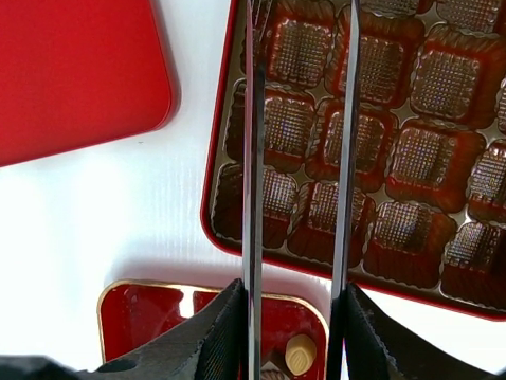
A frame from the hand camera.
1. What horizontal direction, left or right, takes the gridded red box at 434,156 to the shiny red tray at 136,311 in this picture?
left
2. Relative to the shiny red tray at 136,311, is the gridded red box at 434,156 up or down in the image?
up
